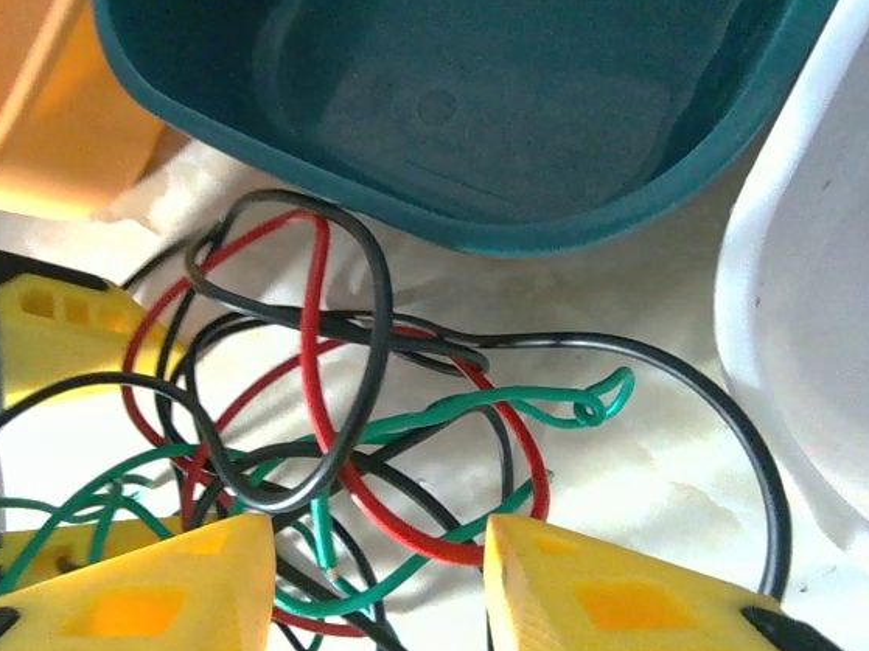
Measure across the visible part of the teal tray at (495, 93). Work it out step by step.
True size ≈ 13.5 cm
Edges: (132, 94), (784, 94)
Apparent size = 784 - 132 = 652 px
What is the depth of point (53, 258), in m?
0.245
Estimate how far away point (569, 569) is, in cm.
7.2
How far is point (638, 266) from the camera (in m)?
0.166
